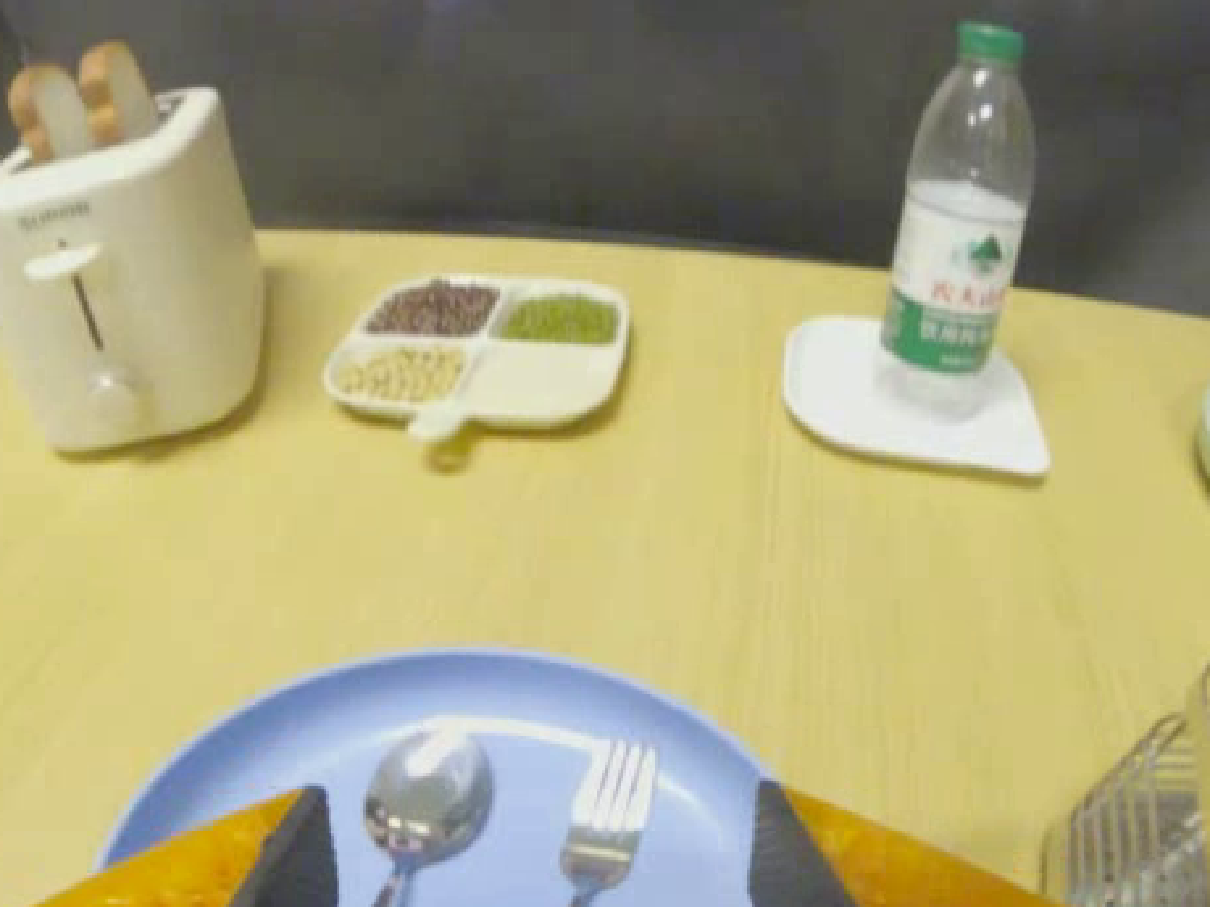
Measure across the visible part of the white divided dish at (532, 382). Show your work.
Physical size ≈ 16.5 cm
Edge pixels: (330, 358), (624, 358)
Size in the image = 624 − 330 = 294 px
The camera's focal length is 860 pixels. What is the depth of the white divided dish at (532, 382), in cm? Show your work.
Distance = focal length × physical size ÷ size in the image = 860 × 16.5 ÷ 294 = 48.3 cm
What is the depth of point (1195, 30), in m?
0.438
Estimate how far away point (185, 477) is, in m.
0.409
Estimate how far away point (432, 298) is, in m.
0.526
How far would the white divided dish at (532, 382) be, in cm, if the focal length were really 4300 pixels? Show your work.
Distance = focal length × physical size ÷ size in the image = 4300 × 16.5 ÷ 294 = 241.3 cm
